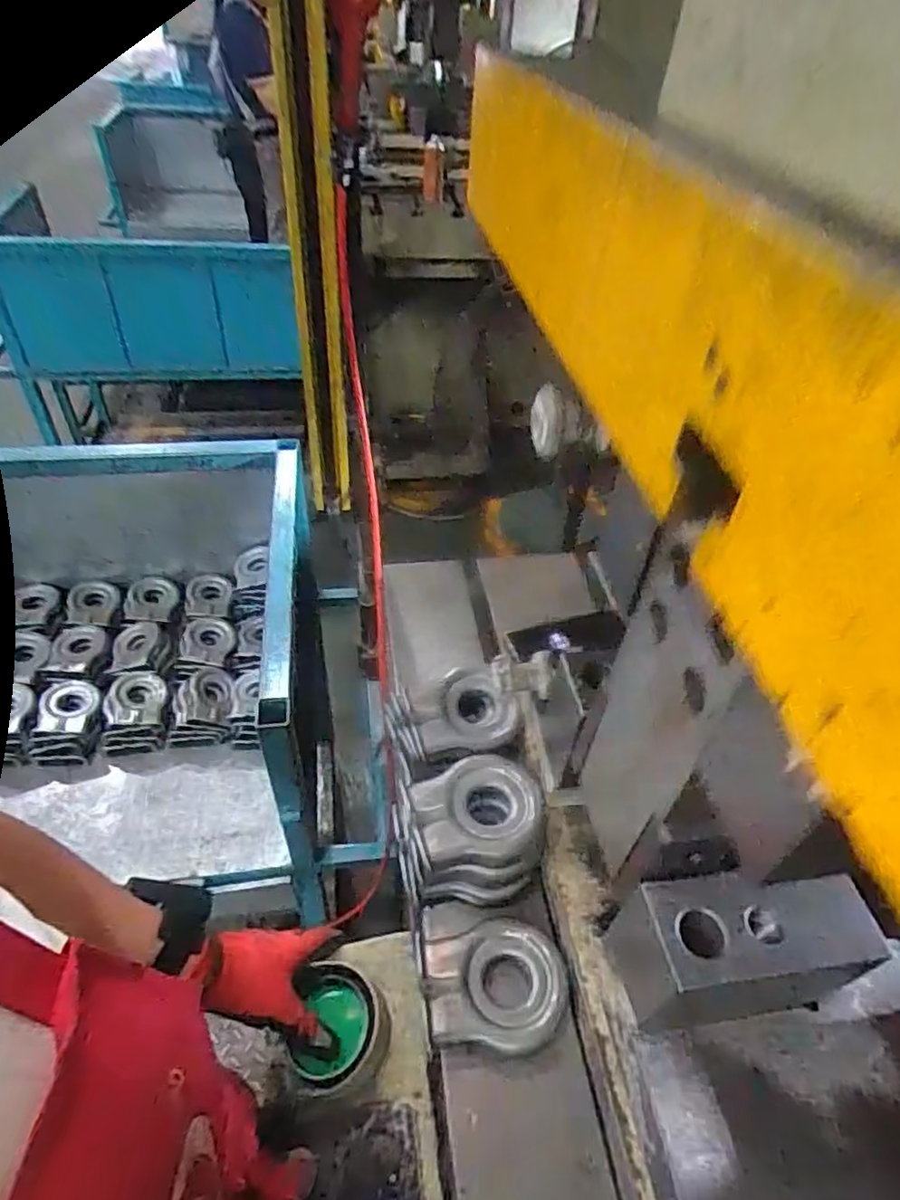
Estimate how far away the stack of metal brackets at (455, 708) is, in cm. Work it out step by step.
Edges: (391, 714), (520, 714)
Physical size ~ 13.5 cm
Size in pixels = 520 - 391 = 129 px
Focal length ~ 650 px
Distance from the camera = focal length * physical size / size in pixels = 650 * 13.5 / 129 = 68.0 cm
